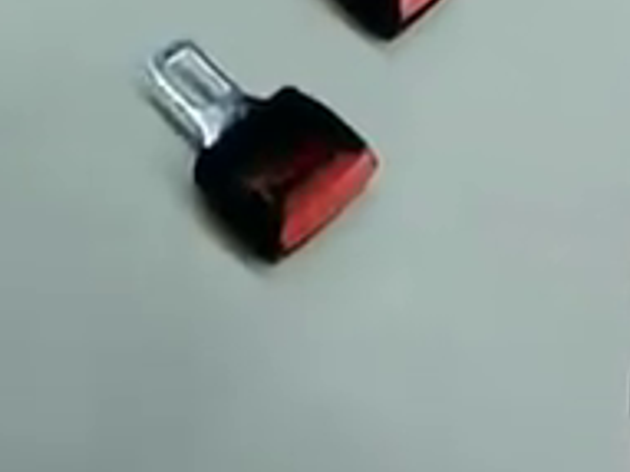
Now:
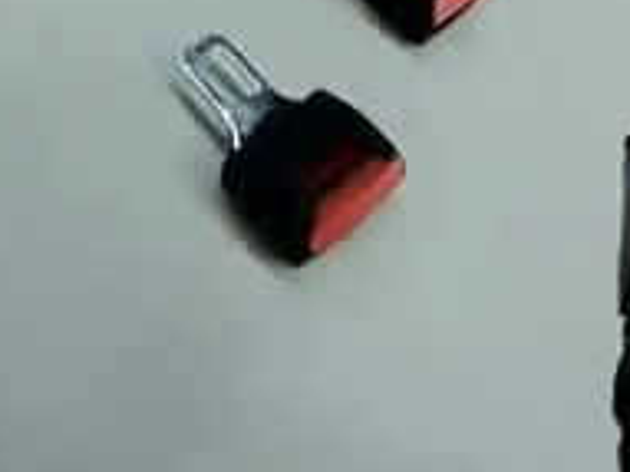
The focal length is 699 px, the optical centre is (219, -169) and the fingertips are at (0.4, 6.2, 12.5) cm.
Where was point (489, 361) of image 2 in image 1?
[474, 349]
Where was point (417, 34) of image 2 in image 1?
[385, 29]
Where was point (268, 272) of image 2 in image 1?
[245, 269]
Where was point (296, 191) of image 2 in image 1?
[266, 187]
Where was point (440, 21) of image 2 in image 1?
[408, 15]
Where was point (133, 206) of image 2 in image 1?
[109, 208]
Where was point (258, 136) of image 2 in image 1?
[228, 136]
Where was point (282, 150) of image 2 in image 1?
[251, 147]
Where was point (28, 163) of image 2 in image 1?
[7, 171]
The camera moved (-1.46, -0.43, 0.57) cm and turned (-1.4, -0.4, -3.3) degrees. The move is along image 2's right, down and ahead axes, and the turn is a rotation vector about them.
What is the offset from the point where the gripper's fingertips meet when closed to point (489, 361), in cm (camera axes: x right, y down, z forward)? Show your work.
Match in image 1: (474, 349)
Lens distortion: too large to triangulate
Depth ≈ 17.7 cm
Right of the camera ≈ 9.4 cm
Down from the camera ≈ 18.4 cm
Offset = (right, down, depth) - fingertips = (9.4, 18.4, 17.7) - (0.4, 6.2, 12.5) = (9.0, 12.2, 5.2) cm
Is that point where the fingertips would close? no
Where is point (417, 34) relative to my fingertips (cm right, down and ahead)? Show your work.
Match in image 1: (385, 29)
Lens distortion: too large to triangulate
Depth ≈ 26.5 cm
Right of the camera ≈ 7.9 cm
Down from the camera ≈ 8.2 cm
Offset = (right, down, depth) - fingertips = (7.9, 8.2, 26.5) - (0.4, 6.2, 12.5) = (7.5, 2.0, 14.0) cm
Is that point where the fingertips would close? no
